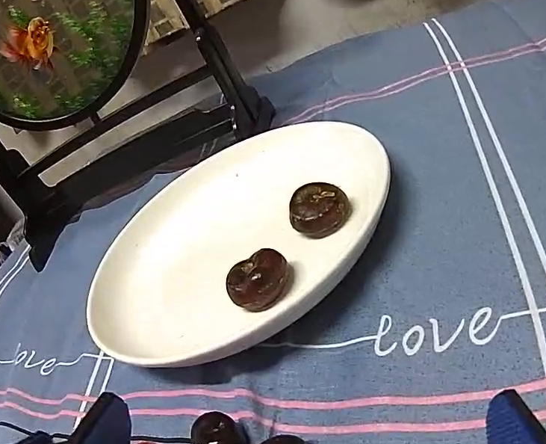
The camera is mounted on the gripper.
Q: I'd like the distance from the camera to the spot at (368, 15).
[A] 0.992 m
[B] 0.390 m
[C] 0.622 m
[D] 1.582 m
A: [A]
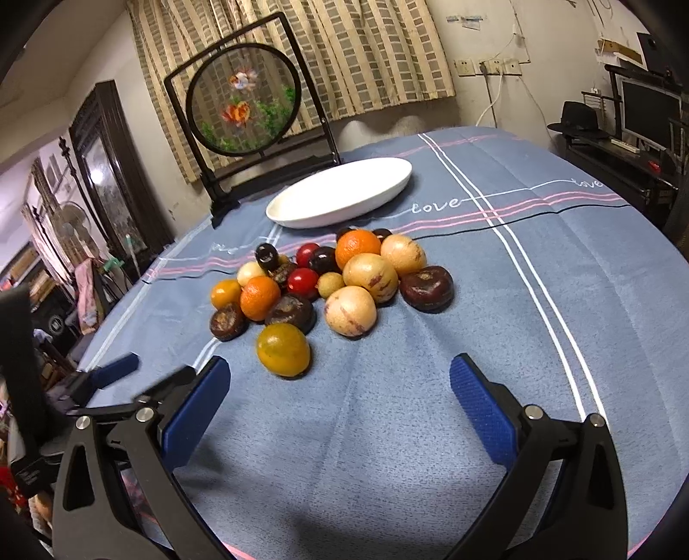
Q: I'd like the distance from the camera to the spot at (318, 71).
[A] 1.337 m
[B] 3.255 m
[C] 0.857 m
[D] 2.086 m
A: [C]
